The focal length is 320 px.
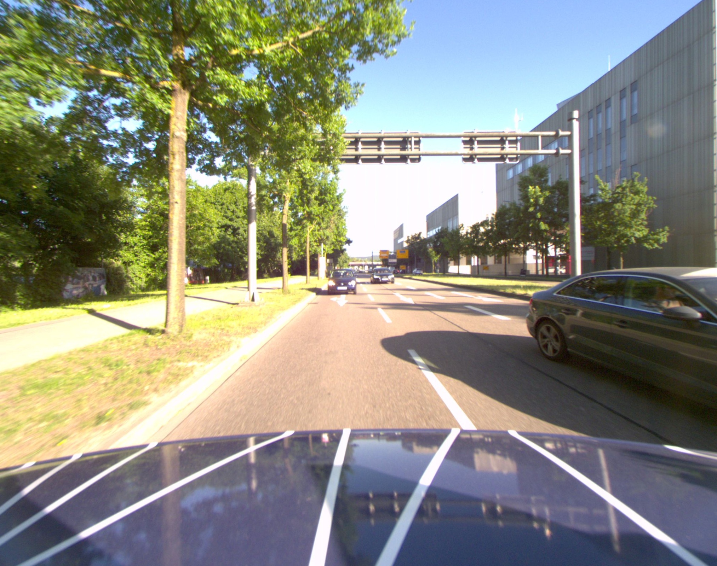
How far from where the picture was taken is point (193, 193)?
24.2 m

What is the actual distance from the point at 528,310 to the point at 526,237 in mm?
35669

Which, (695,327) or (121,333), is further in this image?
(121,333)

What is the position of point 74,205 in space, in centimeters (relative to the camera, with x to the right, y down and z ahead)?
(-1156, -317, 1256)

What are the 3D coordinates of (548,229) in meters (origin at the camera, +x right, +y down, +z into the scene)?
(19.26, -5.52, 33.42)

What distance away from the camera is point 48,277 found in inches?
544

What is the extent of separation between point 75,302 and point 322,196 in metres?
17.6

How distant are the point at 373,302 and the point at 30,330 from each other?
11.1m

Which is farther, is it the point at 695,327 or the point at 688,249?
the point at 688,249

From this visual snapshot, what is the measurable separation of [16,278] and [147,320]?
27.4 ft

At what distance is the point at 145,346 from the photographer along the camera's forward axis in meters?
6.06

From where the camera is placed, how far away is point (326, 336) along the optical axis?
25.8 feet

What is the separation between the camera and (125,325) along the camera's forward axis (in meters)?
8.60

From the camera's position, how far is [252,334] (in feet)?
23.6

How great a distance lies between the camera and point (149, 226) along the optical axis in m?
23.8

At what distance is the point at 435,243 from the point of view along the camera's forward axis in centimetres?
7872

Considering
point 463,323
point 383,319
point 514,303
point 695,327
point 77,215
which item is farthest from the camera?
point 77,215

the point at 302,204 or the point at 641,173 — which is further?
the point at 641,173

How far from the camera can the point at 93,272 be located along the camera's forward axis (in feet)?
56.6

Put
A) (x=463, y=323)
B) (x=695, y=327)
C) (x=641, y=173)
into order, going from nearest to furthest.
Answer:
1. (x=695, y=327)
2. (x=463, y=323)
3. (x=641, y=173)

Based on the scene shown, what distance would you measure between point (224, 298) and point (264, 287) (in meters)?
6.98

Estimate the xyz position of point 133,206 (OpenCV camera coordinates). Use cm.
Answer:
(-1111, -377, 1531)

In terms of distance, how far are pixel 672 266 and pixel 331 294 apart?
3254 cm
